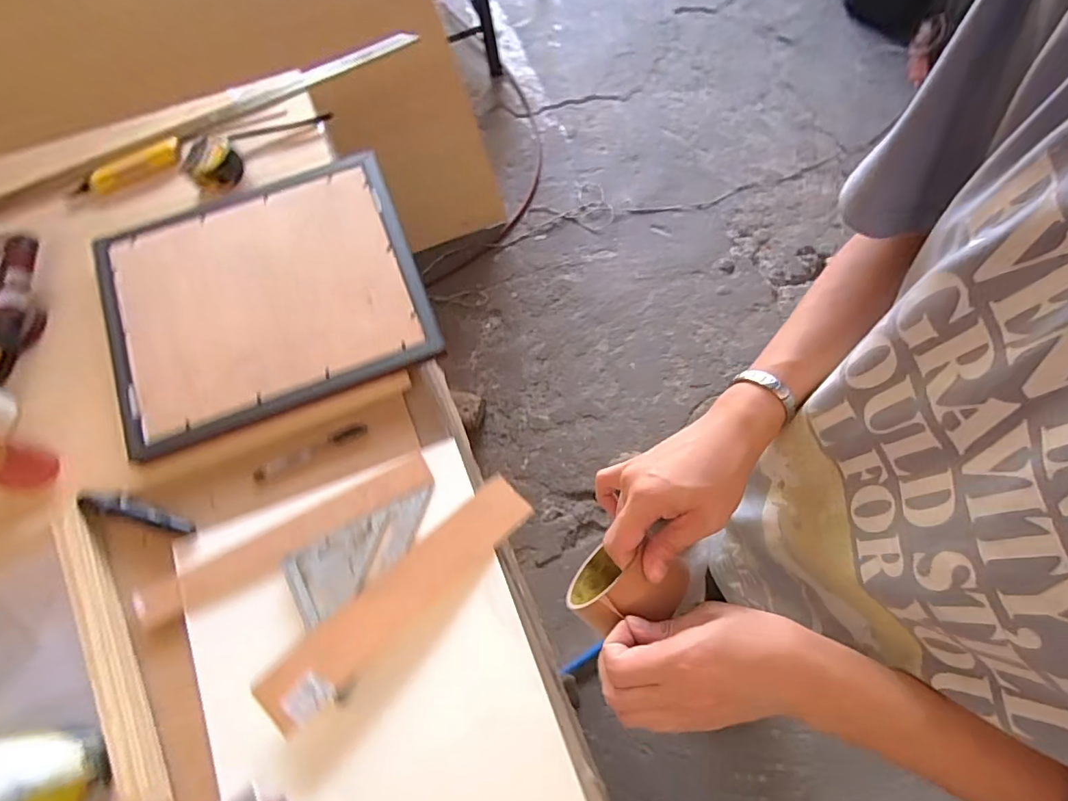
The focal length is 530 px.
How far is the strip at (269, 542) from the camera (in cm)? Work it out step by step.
Edges: (137, 619), (428, 466)
Real size ≈ 38.5 cm
Size in pixels = sqrt((428 - 137)^2 + (619 - 466)^2) = 329 px
Depth = focal length * real size / size in pixels = 530 * 38.5 / 329 = 62.0 cm
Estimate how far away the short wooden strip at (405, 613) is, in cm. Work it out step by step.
Edges: (267, 715), (524, 498)
Real size ≈ 38.3 cm
Size in pixels = sqrt((524 - 267)^2 + (715 - 498)^2) = 336 px
Depth = focal length * real size / size in pixels = 530 * 38.3 / 336 = 60.4 cm
